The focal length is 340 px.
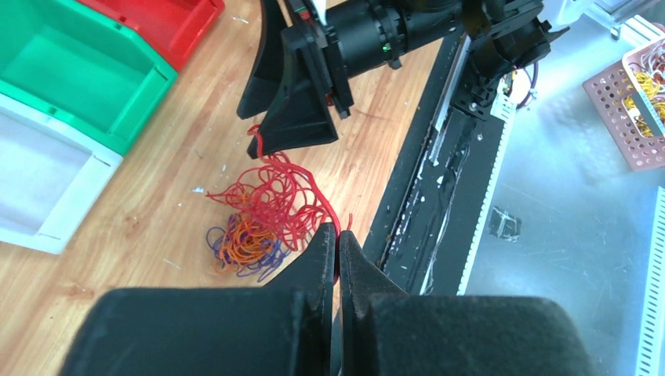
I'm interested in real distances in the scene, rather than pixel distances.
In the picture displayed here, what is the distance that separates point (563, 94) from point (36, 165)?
81.5 cm

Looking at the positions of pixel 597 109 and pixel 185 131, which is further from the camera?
pixel 597 109

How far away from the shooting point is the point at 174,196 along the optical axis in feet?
1.364

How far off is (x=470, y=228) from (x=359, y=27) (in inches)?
14.46

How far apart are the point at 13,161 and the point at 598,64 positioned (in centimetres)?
95.2

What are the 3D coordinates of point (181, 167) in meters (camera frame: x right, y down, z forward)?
(-0.197, -0.030, 0.424)

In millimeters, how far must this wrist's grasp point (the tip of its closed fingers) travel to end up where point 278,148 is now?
166

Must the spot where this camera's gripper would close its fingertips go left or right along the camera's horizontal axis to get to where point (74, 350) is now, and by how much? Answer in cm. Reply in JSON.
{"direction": "left", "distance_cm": 2.4}

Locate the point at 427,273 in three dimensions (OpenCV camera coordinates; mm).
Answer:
(127, 117, 481)

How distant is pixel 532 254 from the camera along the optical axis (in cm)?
53.4

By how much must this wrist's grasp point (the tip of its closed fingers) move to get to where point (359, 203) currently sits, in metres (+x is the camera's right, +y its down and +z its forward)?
(0.030, -0.002, 0.329)

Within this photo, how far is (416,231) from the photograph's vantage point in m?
0.492

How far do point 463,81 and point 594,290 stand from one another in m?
0.410

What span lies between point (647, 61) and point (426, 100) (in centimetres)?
50.2

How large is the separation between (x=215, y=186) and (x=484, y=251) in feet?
1.308

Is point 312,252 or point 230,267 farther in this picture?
point 230,267

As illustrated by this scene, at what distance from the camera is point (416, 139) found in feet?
1.726

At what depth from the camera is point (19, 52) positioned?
1.301 ft

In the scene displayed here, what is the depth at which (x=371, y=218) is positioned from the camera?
1.567 feet

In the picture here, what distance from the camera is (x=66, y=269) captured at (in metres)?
0.371

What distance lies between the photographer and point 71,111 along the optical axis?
1.311ft

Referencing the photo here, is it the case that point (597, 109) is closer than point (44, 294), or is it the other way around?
point (44, 294)

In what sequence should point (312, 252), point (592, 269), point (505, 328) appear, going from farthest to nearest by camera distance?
point (592, 269) → point (312, 252) → point (505, 328)

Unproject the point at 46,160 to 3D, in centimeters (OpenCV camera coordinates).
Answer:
(-33.5, -3.6, 38.4)

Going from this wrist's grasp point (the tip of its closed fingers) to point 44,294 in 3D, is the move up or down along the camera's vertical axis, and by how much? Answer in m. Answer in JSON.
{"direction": "down", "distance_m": 0.094}

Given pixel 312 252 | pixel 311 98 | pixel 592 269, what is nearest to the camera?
pixel 312 252

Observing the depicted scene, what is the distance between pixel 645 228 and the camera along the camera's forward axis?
612 millimetres
